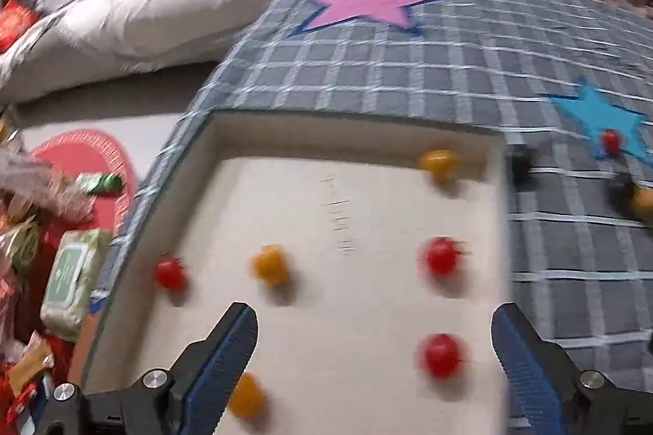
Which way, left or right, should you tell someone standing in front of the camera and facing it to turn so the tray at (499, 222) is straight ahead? left
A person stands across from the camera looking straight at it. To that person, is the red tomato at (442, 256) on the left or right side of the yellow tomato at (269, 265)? left
